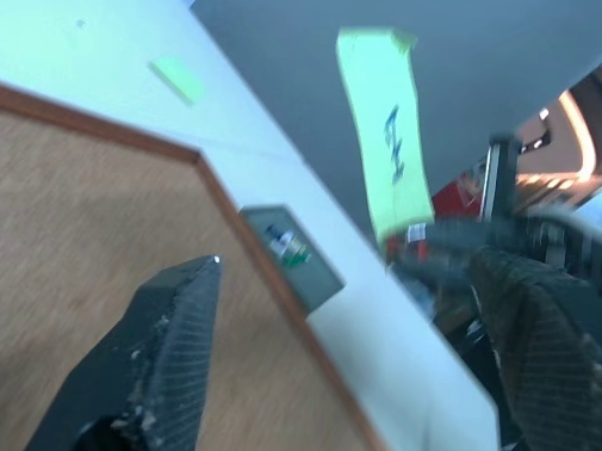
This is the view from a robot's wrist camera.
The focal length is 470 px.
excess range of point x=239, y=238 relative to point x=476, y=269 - 21 cm
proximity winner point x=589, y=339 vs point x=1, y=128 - point x=589, y=339
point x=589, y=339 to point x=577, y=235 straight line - 15 cm
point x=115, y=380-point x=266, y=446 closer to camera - point x=115, y=380
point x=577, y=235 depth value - 19 cm
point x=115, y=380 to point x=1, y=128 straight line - 19 cm
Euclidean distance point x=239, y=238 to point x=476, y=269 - 22 cm
